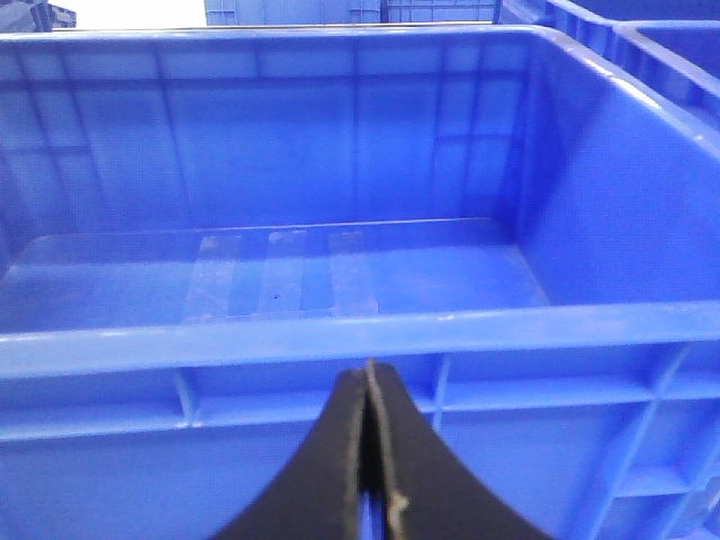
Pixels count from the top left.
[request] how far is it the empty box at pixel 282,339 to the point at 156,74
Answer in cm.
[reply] Just about 31.3 centimeters.
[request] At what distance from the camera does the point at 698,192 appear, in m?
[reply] It's about 0.235 meters away.
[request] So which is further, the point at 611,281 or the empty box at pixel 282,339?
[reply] It's the point at 611,281.
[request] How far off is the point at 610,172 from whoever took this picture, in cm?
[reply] About 30.3 centimeters.
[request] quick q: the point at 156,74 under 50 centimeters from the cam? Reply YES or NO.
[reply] YES
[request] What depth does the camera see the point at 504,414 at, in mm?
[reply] It's roughly 162 millimeters from the lens.
